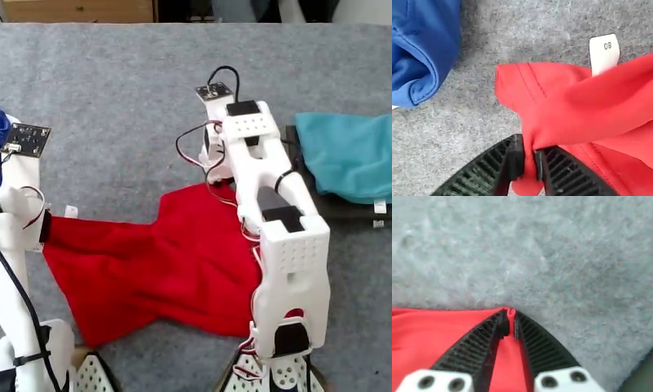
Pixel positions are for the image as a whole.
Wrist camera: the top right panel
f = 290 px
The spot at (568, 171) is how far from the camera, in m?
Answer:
approximately 0.106 m
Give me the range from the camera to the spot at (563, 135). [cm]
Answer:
approximately 13.4 cm
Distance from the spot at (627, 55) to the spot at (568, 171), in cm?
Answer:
approximately 9.9 cm
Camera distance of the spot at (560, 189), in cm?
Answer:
approximately 9.5 cm
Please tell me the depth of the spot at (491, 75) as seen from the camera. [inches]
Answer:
approximately 7.5 in
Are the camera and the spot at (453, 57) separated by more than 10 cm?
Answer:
yes
